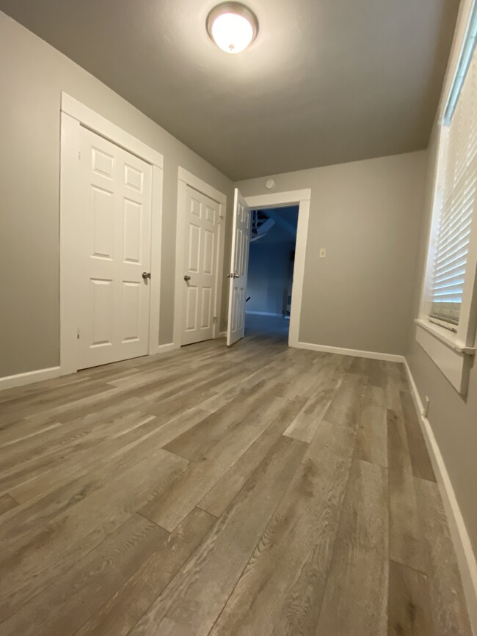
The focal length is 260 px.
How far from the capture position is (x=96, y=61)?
1861 mm

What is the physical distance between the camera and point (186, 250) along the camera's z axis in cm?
307

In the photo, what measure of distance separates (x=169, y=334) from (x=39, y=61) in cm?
230

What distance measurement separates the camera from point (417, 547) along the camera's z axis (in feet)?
2.46

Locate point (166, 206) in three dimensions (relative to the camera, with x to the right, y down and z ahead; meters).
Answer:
(-0.76, -1.18, 2.74)

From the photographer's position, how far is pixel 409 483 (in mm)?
1020

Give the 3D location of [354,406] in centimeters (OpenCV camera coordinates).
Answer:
(76, 58, 170)

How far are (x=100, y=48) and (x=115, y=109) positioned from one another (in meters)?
0.44

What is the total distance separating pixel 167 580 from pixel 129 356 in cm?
212

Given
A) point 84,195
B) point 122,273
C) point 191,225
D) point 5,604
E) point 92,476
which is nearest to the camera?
point 5,604

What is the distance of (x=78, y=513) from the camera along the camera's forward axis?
803 millimetres

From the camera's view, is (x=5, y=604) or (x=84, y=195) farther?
(x=84, y=195)

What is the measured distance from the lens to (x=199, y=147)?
2938 millimetres

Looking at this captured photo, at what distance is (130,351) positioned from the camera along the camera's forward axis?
2541 mm

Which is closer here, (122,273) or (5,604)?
(5,604)

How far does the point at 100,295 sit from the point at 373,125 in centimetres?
289

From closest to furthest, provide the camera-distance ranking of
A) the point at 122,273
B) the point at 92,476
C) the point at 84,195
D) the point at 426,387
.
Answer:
the point at 92,476, the point at 426,387, the point at 84,195, the point at 122,273

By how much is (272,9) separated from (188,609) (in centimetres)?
255

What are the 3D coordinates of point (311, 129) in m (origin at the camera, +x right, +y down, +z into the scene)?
(0.70, -1.81, 2.50)

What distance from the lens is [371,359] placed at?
3.02 m

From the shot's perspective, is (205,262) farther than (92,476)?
Yes

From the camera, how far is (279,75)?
190 centimetres

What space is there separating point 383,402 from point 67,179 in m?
2.76
